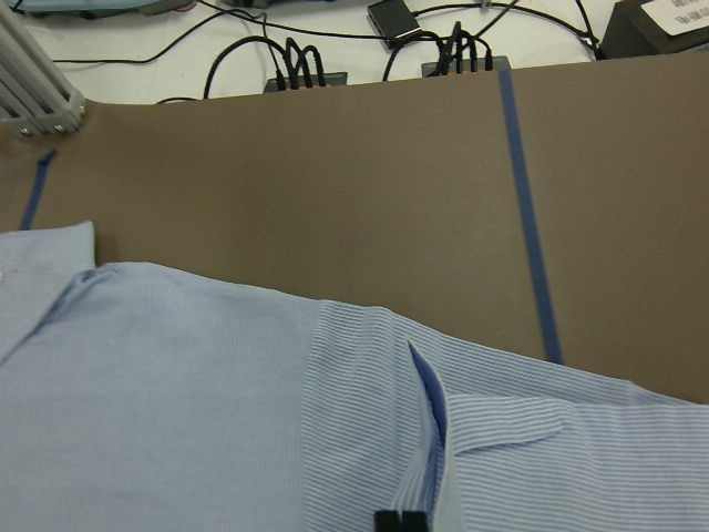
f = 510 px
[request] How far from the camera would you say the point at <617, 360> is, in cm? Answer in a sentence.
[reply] From where the picture was taken, the point at <617, 360> is about 31.6 centimeters away.
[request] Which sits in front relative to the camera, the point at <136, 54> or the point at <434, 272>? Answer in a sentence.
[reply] Of the point at <434, 272> and the point at <136, 54>, the one nearer the lens is the point at <434, 272>.
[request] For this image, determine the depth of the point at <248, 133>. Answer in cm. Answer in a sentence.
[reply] The distance from the camera to the point at <248, 133> is 43.6 centimeters.
